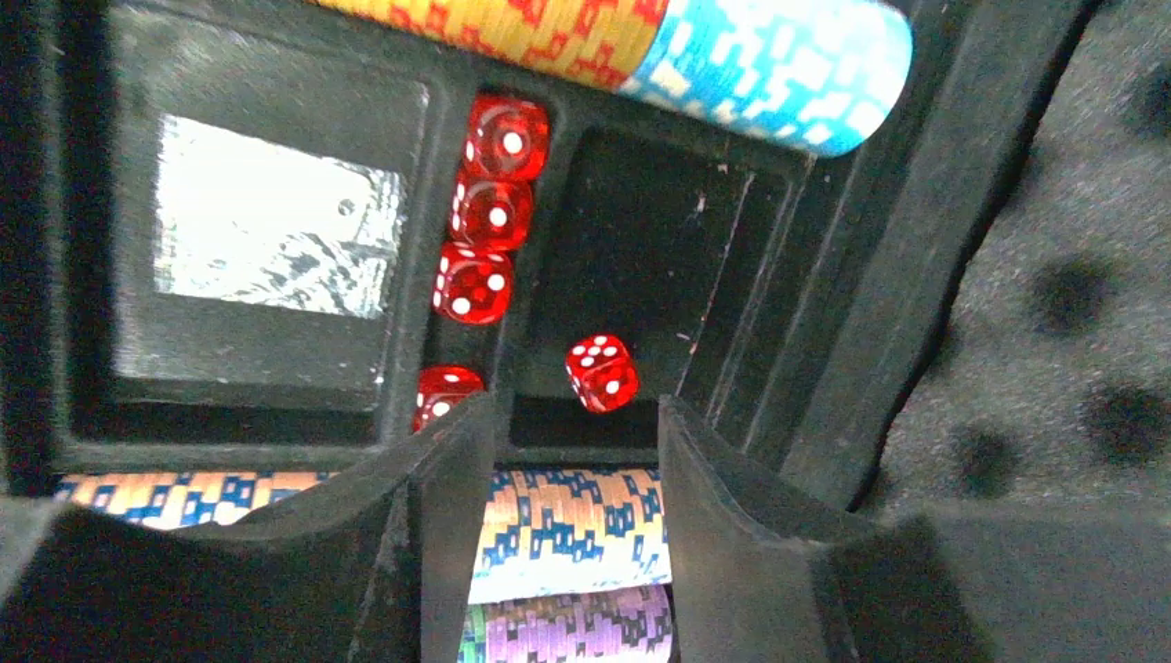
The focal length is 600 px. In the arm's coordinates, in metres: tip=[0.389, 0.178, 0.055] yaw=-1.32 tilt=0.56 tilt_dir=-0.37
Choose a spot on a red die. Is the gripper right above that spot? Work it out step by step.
Red die: at (599, 365)
Where the gripper would land: (533, 340)
Gap right in the image: about 0.018 m
Gap up in the image: about -0.006 m
Image right, in the arm's axes = (cos(yaw), sin(yaw)) = (cos(-1.32), sin(-1.32)) = (0.248, -0.969)
Image up, in the arm's axes = (-sin(yaw), cos(yaw)) = (0.969, 0.248)
Move = gap right * image right + gap up * image up = 0.018 * (0.248, -0.969) + (-0.006) * (0.969, 0.248) = (-0.001, -0.019) m
Goal = tip + move = (0.389, 0.178) + (-0.001, -0.019) = (0.388, 0.159) m
Length of the move = sqrt((-0.001)^2 + (-0.019)^2) = 0.019 m
Lined up (within 0.02 m)? 0.019 < 0.02, so yes
